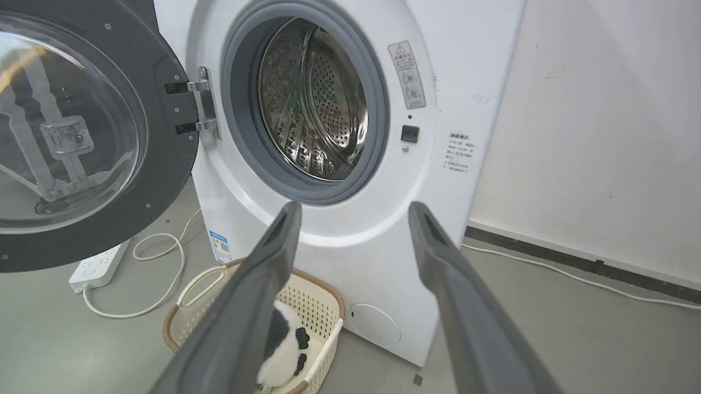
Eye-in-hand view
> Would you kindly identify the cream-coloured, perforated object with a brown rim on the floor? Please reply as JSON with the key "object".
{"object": "basket"}
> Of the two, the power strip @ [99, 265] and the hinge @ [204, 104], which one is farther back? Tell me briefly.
The power strip sits farther back.
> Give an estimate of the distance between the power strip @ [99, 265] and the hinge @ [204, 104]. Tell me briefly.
Best guess: 63 centimeters.
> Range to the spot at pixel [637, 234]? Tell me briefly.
Approximately 69 centimeters.
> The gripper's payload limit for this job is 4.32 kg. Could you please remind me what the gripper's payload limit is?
The gripper's payload limit is 4.32 kg.
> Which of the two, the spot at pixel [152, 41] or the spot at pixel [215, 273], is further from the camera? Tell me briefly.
The spot at pixel [215, 273], it's more distant.
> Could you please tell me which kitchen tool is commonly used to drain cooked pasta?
A colander
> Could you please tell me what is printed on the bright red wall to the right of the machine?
The wall is white, not red.
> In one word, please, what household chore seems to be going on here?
Laundry
